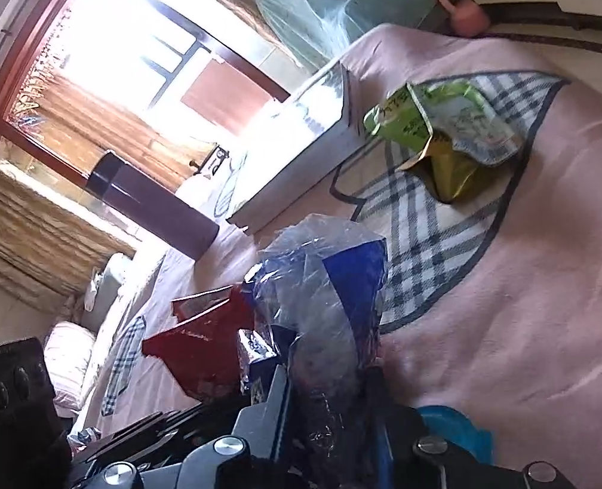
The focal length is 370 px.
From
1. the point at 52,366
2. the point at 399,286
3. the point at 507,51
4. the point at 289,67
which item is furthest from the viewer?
the point at 289,67

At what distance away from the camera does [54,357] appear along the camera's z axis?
1832mm

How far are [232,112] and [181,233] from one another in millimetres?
3344

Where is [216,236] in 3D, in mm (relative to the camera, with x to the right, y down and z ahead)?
(-115, -12, 494)

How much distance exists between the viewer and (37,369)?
0.168 metres

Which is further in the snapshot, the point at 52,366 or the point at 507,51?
the point at 52,366

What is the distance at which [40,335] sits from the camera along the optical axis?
242.1cm

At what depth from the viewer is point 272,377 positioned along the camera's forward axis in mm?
114

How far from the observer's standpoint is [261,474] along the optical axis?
68 mm

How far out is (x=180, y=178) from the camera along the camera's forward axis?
12.431 feet

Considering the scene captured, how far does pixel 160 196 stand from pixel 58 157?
2.448 meters

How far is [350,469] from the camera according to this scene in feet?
0.322

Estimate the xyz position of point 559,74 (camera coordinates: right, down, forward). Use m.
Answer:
(0.148, -0.105, 0.160)

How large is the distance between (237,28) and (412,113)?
2.352m

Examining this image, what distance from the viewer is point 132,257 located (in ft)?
8.282

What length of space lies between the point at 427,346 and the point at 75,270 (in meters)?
2.935

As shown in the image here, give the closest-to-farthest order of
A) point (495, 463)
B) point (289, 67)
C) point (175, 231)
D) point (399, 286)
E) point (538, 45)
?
point (495, 463)
point (399, 286)
point (175, 231)
point (538, 45)
point (289, 67)

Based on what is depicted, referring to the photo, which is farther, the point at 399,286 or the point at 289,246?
the point at 399,286

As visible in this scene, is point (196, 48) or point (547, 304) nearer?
point (547, 304)

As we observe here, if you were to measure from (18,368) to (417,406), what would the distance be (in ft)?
0.667

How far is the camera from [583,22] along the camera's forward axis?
732mm

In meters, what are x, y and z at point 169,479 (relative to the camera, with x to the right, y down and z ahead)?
(-0.031, 0.052, 0.067)

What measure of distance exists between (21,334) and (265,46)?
2.826 metres
